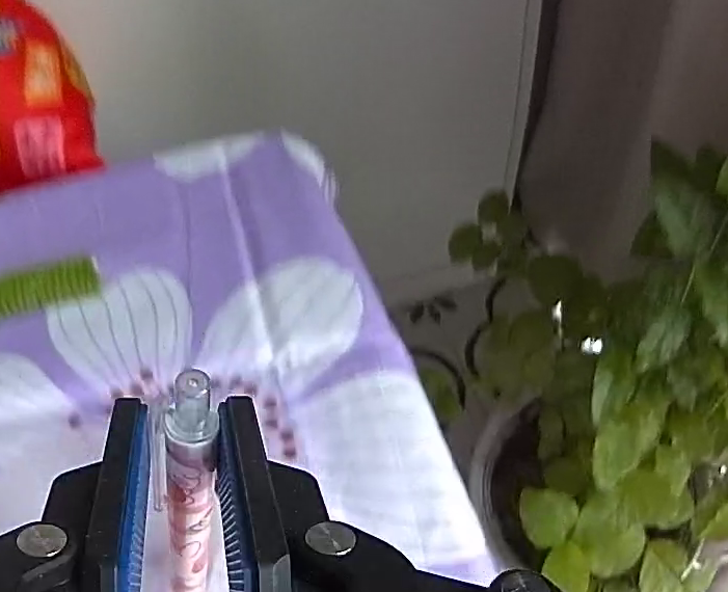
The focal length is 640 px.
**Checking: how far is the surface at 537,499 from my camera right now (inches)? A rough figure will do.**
roughly 17 in

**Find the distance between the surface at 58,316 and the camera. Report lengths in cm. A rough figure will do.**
roughly 31 cm

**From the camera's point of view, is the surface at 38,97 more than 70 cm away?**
no

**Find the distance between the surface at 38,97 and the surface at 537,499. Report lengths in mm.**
roughly 453 mm

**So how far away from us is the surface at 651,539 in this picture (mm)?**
roughly 477 mm

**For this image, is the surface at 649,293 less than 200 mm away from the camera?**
no

